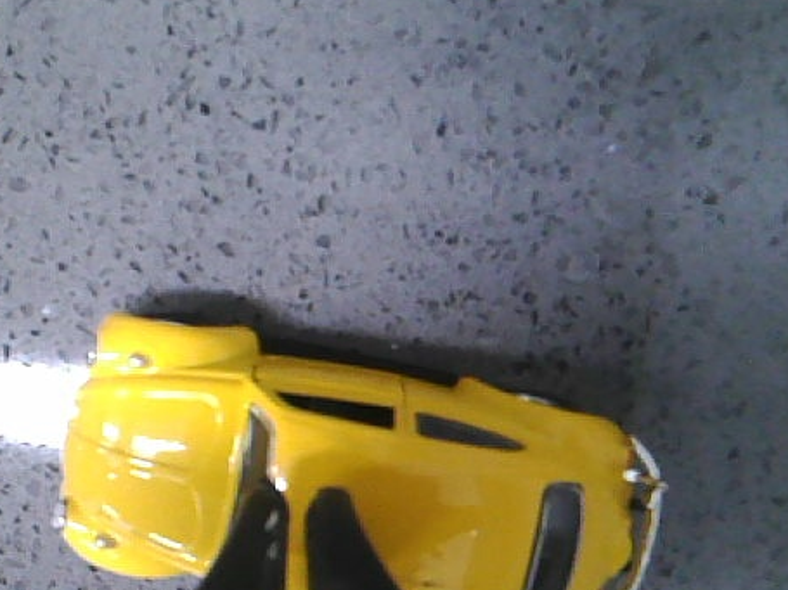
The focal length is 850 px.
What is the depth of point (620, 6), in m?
0.159
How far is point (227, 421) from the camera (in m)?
0.139
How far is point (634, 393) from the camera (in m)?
0.165
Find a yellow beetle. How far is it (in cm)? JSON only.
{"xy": [510, 507], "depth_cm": 13.4}
